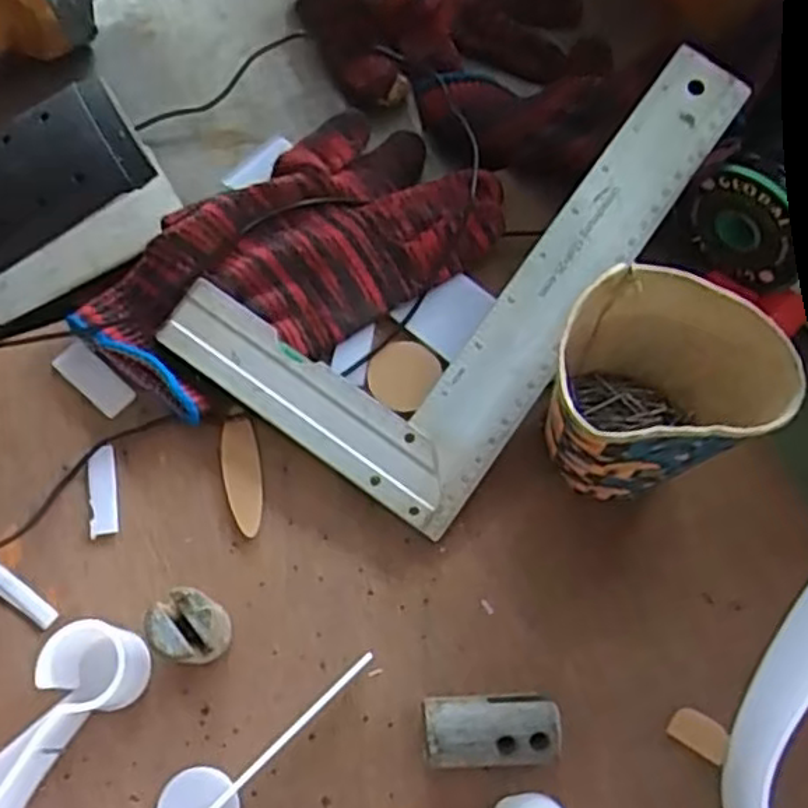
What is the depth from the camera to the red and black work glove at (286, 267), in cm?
38.5
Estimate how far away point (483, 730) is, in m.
0.302
